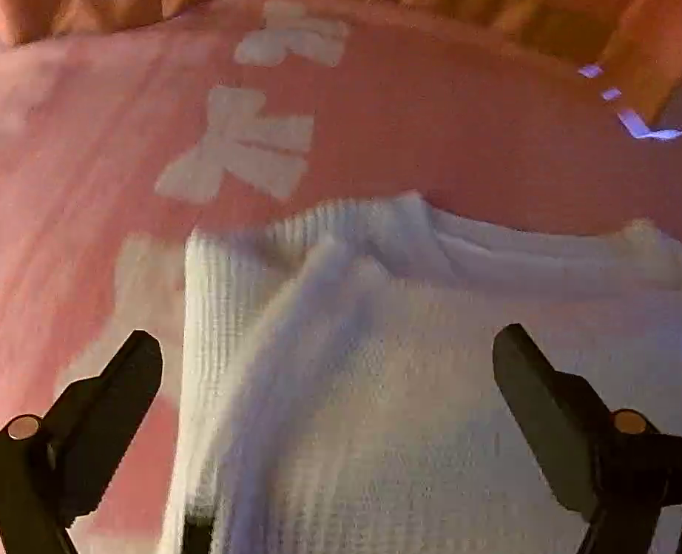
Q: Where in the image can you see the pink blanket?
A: (400,123)
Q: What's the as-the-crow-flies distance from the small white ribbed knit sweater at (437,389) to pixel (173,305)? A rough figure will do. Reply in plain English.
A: It's about 14 cm.
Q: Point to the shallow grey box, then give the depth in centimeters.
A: I can't find the shallow grey box in this picture.
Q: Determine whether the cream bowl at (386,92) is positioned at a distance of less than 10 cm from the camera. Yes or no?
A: I can't find the cream bowl in this picture.
